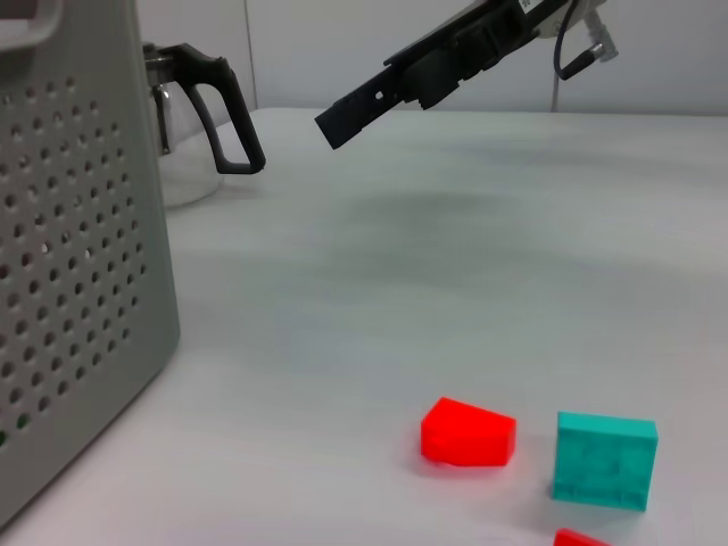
the spot at pixel (325,36) distance to camera:
879 mm.
camera-to-spot at pixel (41,21) distance:
226 mm.
sensor-to-spot at pixel (596,507) distance:
245 mm.
camera proximity the spot at pixel (477,373) vs the spot at pixel (330,502):
The spot at pixel (330,502).
estimated 3D distance, the spot at pixel (198,207) to the spot at pixel (596,507):
407 mm.
farther object (the spot at pixel (419,284) | the spot at pixel (198,207)):
The spot at pixel (198,207).
distance between the spot at pixel (325,36) and the spot at pixel (41,21):
693 mm.
